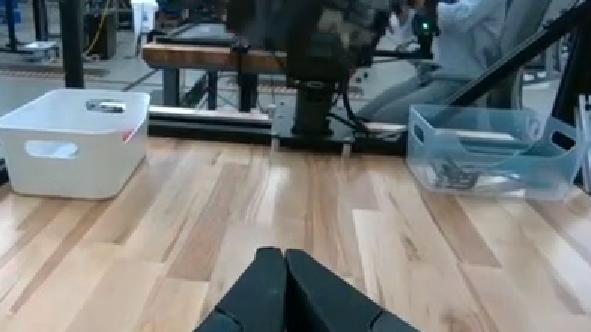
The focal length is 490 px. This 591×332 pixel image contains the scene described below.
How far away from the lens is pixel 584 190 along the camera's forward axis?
0.686 m

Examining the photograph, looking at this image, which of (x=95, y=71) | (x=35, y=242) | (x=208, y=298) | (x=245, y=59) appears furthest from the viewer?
(x=95, y=71)

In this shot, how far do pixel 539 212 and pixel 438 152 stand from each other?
0.438 ft

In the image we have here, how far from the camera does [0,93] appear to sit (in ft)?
12.497

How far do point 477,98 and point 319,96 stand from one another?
8.80 inches

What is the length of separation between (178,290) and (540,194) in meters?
0.481

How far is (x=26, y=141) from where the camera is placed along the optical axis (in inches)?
19.26

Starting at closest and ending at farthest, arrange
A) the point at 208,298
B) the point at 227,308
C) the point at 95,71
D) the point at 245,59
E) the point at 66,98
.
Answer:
the point at 227,308, the point at 208,298, the point at 66,98, the point at 245,59, the point at 95,71

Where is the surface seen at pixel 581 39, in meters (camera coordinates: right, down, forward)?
(0.369, -0.164, 0.682)

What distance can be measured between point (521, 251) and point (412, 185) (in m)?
0.171

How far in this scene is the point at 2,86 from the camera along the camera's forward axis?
4.013 metres

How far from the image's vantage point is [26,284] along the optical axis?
0.364 metres

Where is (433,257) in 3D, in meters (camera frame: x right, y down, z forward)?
(0.130, 0.088, 0.476)

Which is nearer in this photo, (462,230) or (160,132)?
(462,230)

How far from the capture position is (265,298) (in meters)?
0.077

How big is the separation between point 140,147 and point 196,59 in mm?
1155

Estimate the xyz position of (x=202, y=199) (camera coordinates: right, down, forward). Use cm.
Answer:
(-10.8, 3.8, 55.2)

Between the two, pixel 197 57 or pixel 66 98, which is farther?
pixel 197 57

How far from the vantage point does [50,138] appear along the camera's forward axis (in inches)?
19.30

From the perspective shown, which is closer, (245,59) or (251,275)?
(251,275)

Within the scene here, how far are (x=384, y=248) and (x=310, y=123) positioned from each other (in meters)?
0.317

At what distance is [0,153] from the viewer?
0.595 meters

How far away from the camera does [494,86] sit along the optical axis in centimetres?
72.4
